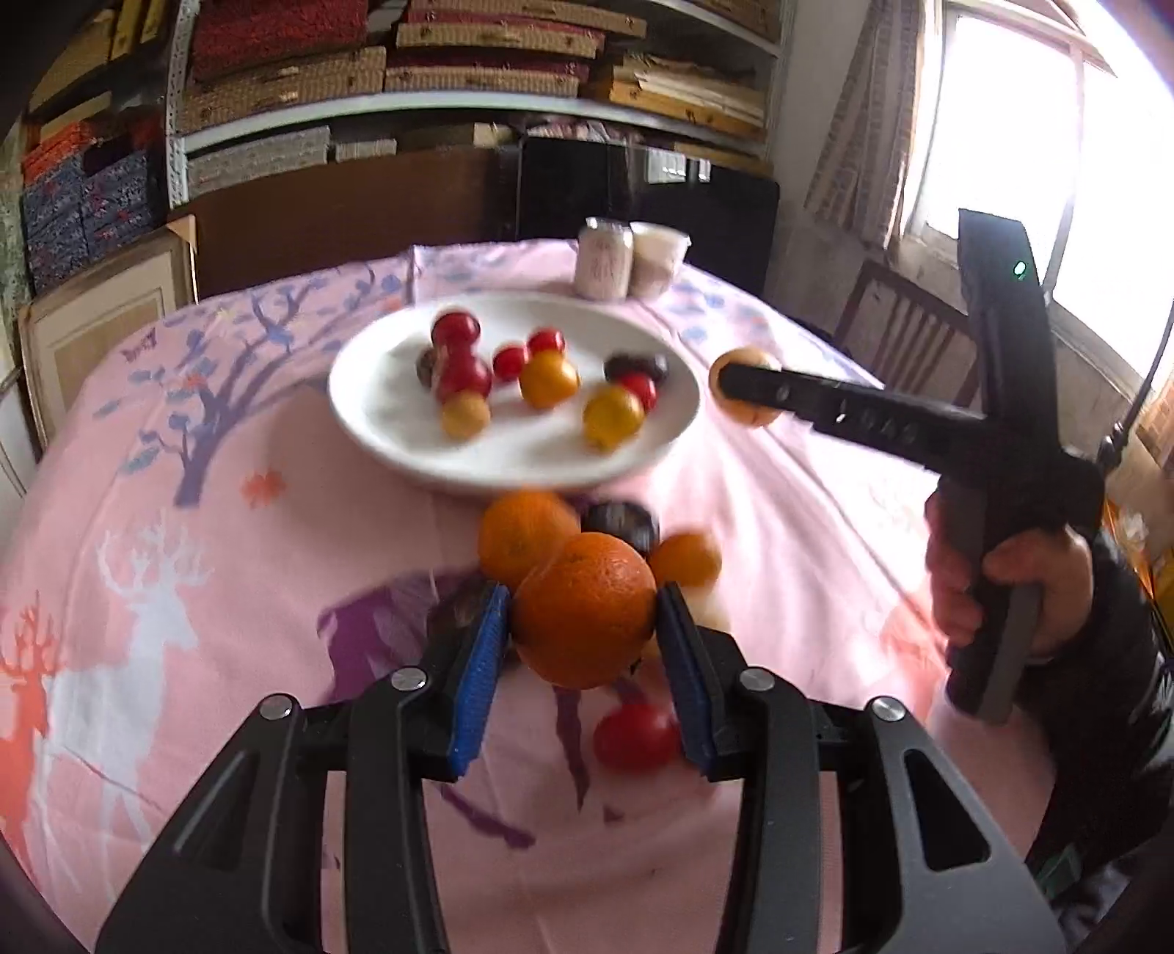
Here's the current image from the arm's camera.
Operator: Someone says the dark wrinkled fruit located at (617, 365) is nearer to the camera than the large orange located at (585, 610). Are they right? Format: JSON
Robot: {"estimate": "no"}
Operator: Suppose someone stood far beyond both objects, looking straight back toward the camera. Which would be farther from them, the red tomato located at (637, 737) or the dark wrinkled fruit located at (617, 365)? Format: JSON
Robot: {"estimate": "the red tomato"}
